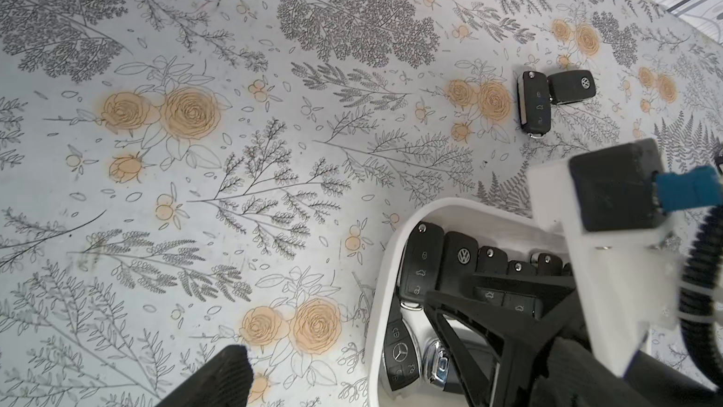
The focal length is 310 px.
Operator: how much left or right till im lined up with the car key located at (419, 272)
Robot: 21mm to the right
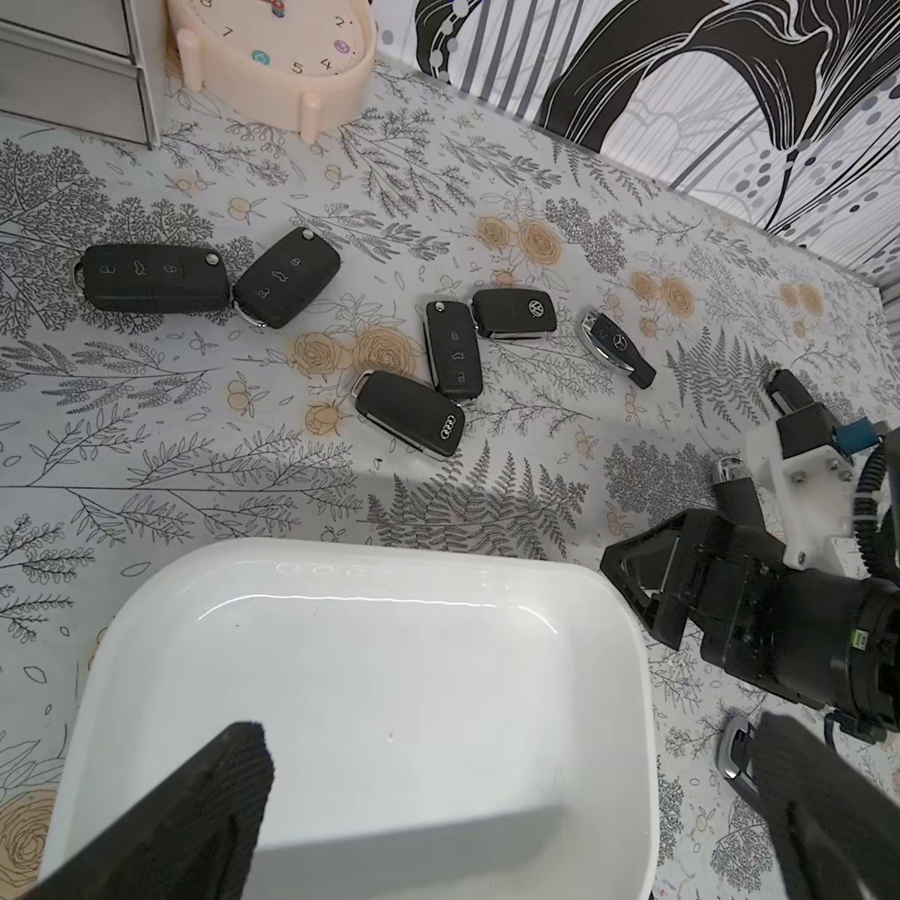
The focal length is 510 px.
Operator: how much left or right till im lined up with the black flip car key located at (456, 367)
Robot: 29mm to the left
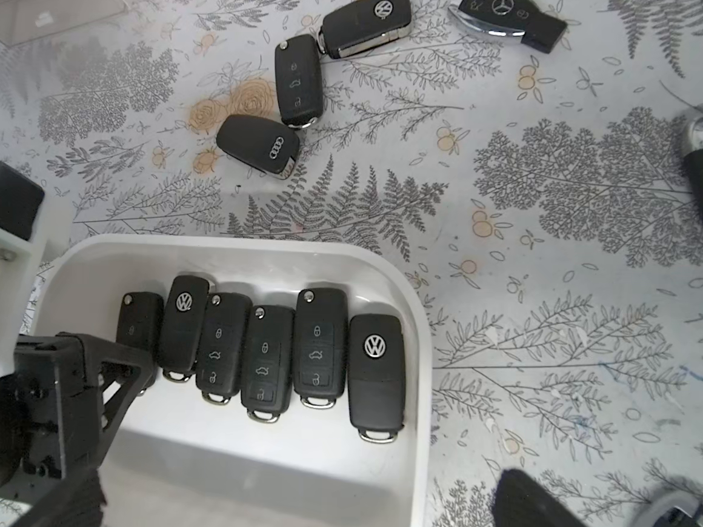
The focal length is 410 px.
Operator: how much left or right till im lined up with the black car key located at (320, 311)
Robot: 13mm to the right
